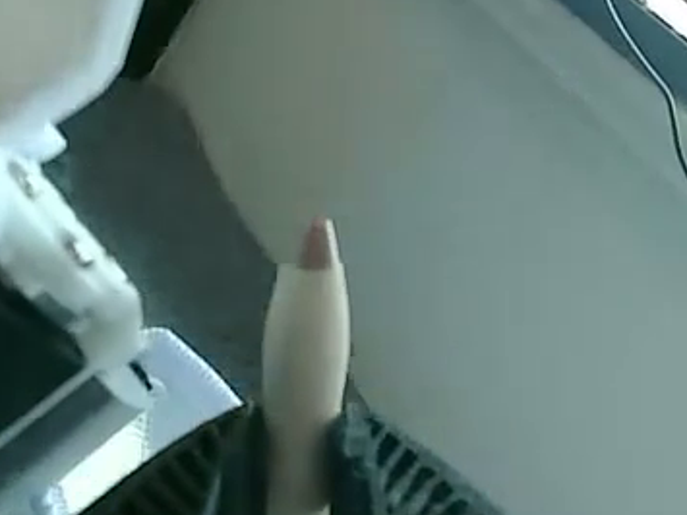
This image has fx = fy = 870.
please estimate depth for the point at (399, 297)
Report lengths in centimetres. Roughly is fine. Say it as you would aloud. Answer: fifty-six centimetres
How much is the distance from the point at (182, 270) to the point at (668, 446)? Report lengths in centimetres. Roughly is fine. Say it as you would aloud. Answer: thirty centimetres
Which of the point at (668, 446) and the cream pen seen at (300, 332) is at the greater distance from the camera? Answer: the point at (668, 446)
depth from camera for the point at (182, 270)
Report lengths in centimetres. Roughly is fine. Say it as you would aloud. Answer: fifty-six centimetres
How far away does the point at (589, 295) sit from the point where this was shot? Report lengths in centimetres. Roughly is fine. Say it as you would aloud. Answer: forty-seven centimetres
